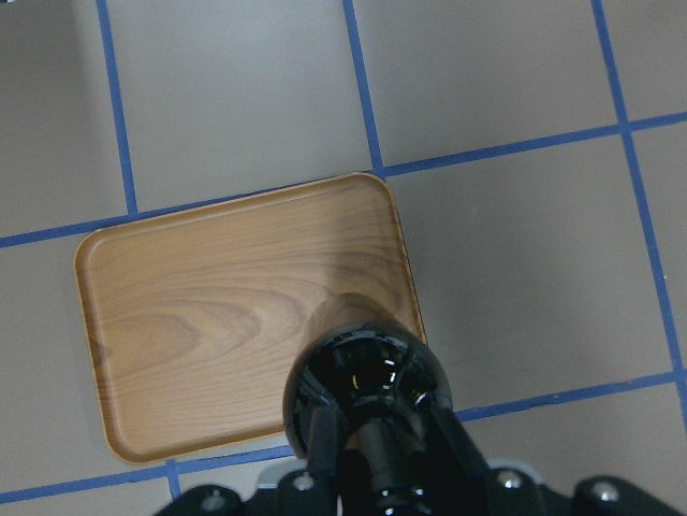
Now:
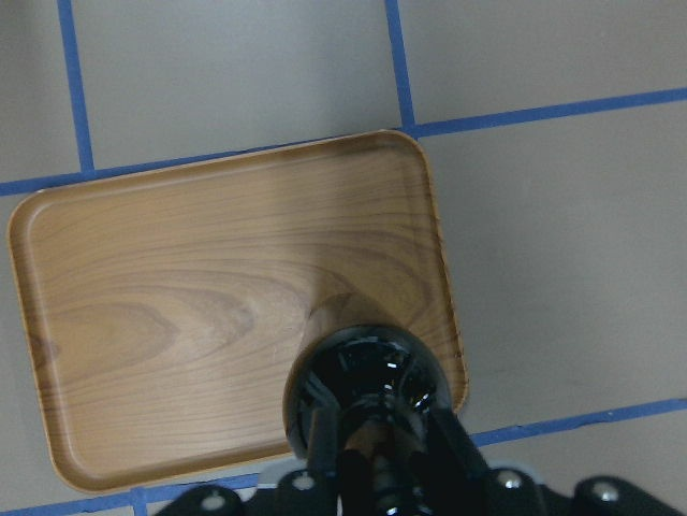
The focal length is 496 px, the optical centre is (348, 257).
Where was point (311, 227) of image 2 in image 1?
[303, 250]
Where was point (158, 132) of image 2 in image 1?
[185, 182]
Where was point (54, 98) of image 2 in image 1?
[107, 160]
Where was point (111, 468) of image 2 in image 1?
[151, 445]
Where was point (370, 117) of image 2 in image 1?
[347, 163]
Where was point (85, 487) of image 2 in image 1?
[131, 460]
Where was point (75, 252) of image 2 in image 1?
[124, 275]
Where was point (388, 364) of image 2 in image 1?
moved
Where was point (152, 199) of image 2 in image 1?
[181, 233]
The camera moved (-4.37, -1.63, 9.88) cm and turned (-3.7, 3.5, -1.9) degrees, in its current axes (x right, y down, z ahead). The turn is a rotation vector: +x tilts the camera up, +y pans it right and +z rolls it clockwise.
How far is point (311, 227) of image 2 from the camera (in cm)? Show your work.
In image 1: (303, 250)
Lens distortion: small
Without the rotation = (303, 250) rotated by (3.7, -3.5, 1.9) degrees = (273, 216)
Parallax in x = 273 - 311 = -38 px
Pixels from centre = 273 - 348 = -75 px
Depth = (focal length * move right - pixels from centre * move ahead) / parallax = (496 * (-4.37) - (-75) * 9.88) / (-38) = (-2167.52 - (-741)) / (-38) = -1426.52 / (-38) = 37.5 cm
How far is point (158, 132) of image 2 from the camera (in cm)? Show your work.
In image 1: (185, 182)
Lens distortion: small
Without the rotation = (185, 182) rotated by (3.7, -3.5, 1.9) degrees = (152, 141)
Parallax in y = 141 - 132 = 9 px, too small to triangulate
Depth by eye: about 37.4 cm
